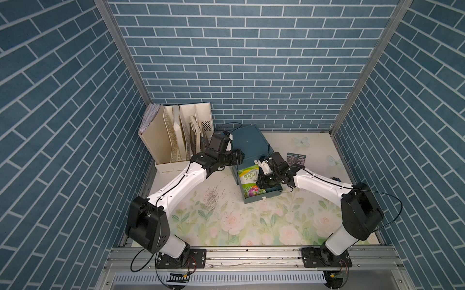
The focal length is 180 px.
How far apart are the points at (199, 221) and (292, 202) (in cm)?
47.8
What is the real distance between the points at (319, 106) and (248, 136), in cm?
54.0
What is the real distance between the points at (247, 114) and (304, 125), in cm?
40.9
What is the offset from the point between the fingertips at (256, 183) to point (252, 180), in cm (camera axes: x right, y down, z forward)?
-1.7, -1.4, 0.9
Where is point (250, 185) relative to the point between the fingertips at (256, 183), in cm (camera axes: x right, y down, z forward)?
-3.0, 1.1, -0.9
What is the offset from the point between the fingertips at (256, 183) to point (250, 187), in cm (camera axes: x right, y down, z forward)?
-2.8, 1.8, -0.6
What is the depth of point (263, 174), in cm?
79.9
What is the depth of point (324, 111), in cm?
115.1
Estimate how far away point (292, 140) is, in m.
1.204
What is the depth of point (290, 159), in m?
1.086
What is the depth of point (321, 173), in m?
1.040
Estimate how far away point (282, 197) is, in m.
0.936
